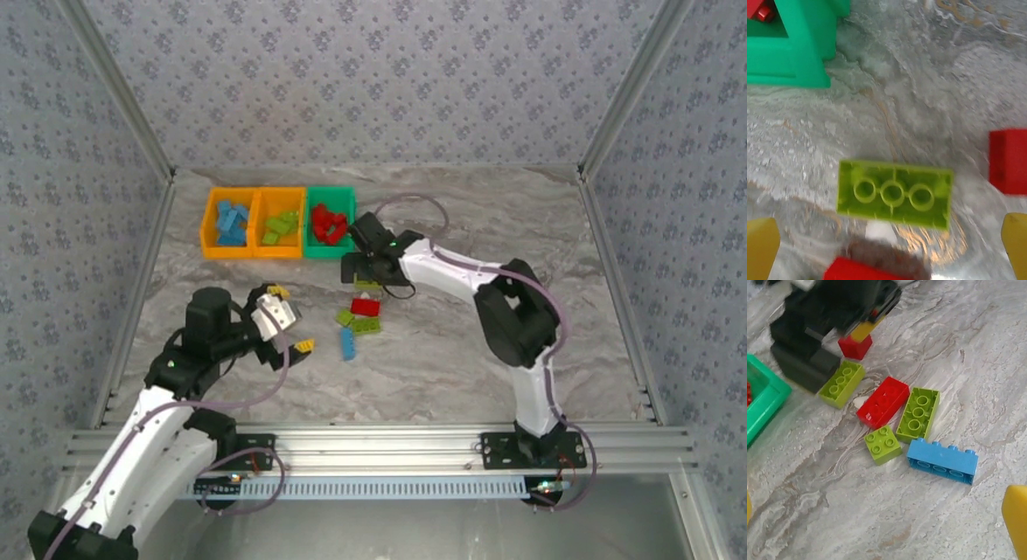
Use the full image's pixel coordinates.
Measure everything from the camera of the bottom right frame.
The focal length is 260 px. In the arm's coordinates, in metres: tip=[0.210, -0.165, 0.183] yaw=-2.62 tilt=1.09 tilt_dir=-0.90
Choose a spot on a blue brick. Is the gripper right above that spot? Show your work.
Blue brick: at (942, 460)
Going straight down, the gripper lands at: (929, 549)
Error right in the picture ≈ 0.025 m
Error up in the picture ≈ 0.070 m
Picture right, in the arm's axes = (cos(yaw), sin(yaw)) = (cos(-2.62), sin(-2.62)) = (-0.867, -0.498)
Picture up, in the arm's axes = (-sin(yaw), cos(yaw)) = (0.498, -0.867)
Move = error right * picture right + error up * picture up = 0.025 * (-0.867, -0.498) + 0.070 * (0.498, -0.867) = (0.013, -0.073) m
Goal = tip + move = (0.210, -0.165) + (0.013, -0.073) = (0.223, -0.238) m
Length of the move = sqrt(0.013^2 + (-0.073)^2) = 0.074 m
Lined up (within 0.02 m)? 0.074 >= 0.02, so no
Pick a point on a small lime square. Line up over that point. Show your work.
Small lime square: at (883, 443)
Going straight down, the gripper lands at: (929, 549)
Error right in the picture ≈ -0.034 m
Error up in the picture ≈ 0.099 m
Picture right, in the arm's axes = (cos(yaw), sin(yaw)) = (cos(-2.62), sin(-2.62)) = (-0.867, -0.498)
Picture up, in the arm's axes = (-sin(yaw), cos(yaw)) = (0.498, -0.867)
Move = error right * picture right + error up * picture up = -0.034 * (-0.867, -0.498) + 0.099 * (0.498, -0.867) = (0.079, -0.069) m
Goal = tip + move = (0.210, -0.165) + (0.079, -0.069) = (0.289, -0.234) m
Length of the move = sqrt(0.079^2 + (-0.069)^2) = 0.105 m
Already lined up (within 0.02 m)? 0.105 >= 0.02, so no
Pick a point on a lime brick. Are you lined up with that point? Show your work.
Lime brick: at (841, 382)
Going straight down, the gripper lands at: (929, 549)
Error right in the picture ≈ -0.090 m
Error up in the picture ≈ 0.199 m
Picture right, in the arm's axes = (cos(yaw), sin(yaw)) = (cos(-2.62), sin(-2.62)) = (-0.867, -0.498)
Picture up, in the arm's axes = (-sin(yaw), cos(yaw)) = (0.498, -0.867)
Move = error right * picture right + error up * picture up = -0.090 * (-0.867, -0.498) + 0.199 * (0.498, -0.867) = (0.177, -0.128) m
Goal = tip + move = (0.210, -0.165) + (0.177, -0.128) = (0.387, -0.293) m
Length of the move = sqrt(0.177^2 + (-0.128)^2) = 0.218 m
Lined up (within 0.02 m)? 0.218 >= 0.02, so no
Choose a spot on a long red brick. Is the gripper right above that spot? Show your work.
Long red brick: at (883, 401)
Going straight down, the gripper lands at: (929, 549)
Error right in the picture ≈ -0.031 m
Error up in the picture ≈ 0.154 m
Picture right, in the arm's axes = (cos(yaw), sin(yaw)) = (cos(-2.62), sin(-2.62)) = (-0.867, -0.498)
Picture up, in the arm's axes = (-sin(yaw), cos(yaw)) = (0.498, -0.867)
Move = error right * picture right + error up * picture up = -0.031 * (-0.867, -0.498) + 0.154 * (0.498, -0.867) = (0.104, -0.118) m
Goal = tip + move = (0.210, -0.165) + (0.104, -0.118) = (0.314, -0.283) m
Length of the move = sqrt(0.104^2 + (-0.118)^2) = 0.157 m
Lined up (within 0.02 m)? 0.157 >= 0.02, so no
